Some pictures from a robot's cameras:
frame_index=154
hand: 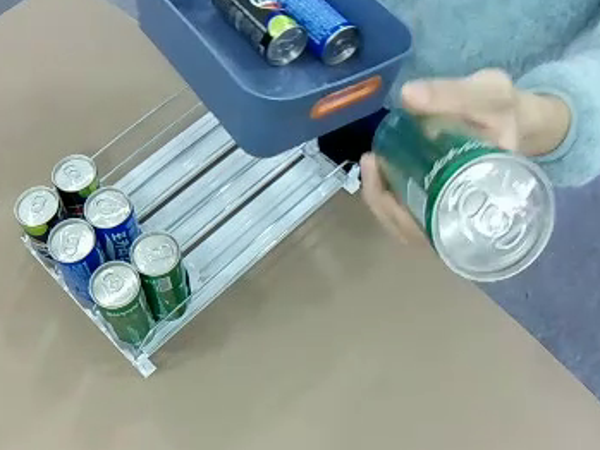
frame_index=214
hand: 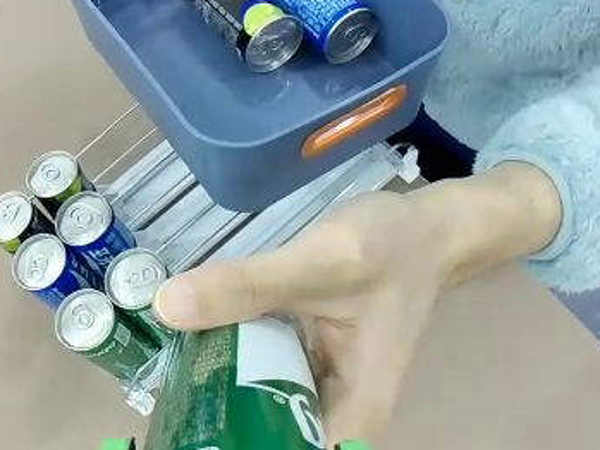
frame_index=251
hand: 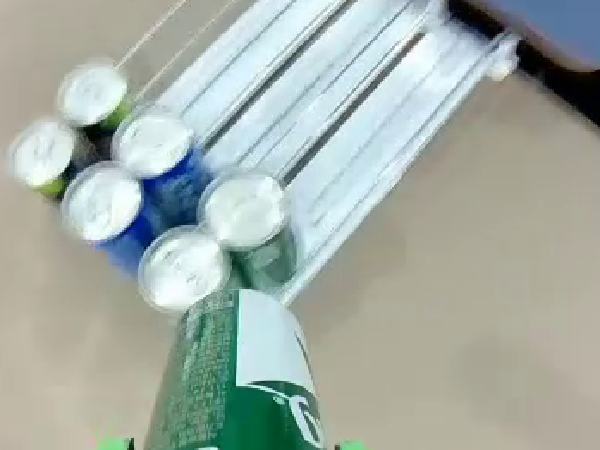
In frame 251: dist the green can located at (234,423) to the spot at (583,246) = 0.452 m.
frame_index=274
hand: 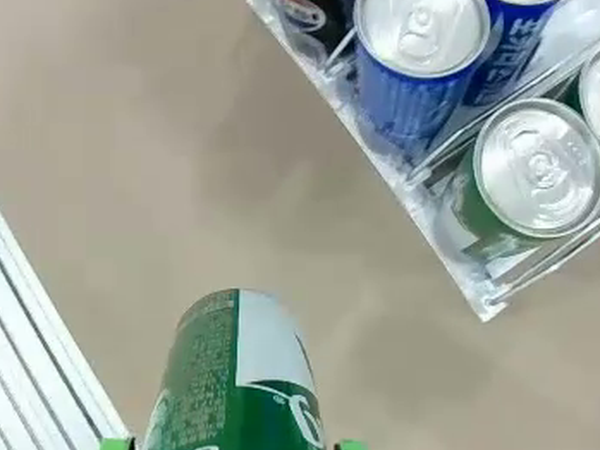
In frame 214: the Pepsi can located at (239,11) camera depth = 0.439 m.
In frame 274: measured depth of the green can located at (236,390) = 0.137 m.
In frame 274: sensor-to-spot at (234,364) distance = 0.150 m.
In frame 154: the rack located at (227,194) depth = 0.805 m.
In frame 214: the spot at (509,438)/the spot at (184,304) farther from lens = The spot at (509,438).
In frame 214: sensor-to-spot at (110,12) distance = 0.497 m.
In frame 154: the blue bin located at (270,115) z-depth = 0.546 m.
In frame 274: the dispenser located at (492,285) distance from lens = 0.338 m.
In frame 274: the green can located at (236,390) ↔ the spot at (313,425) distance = 0.020 m.
